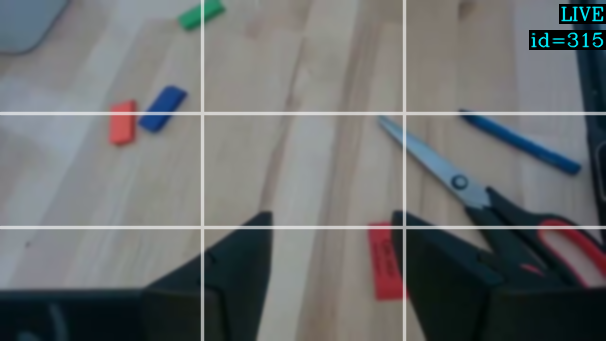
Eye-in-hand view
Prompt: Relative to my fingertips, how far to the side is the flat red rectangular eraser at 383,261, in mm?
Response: 42 to the right

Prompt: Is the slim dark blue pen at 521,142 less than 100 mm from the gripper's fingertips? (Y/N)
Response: N.

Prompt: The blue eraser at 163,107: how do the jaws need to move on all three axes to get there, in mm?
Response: 142 to the left / 16 up / 189 forward

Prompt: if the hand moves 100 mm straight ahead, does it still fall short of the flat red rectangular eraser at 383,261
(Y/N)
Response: N.

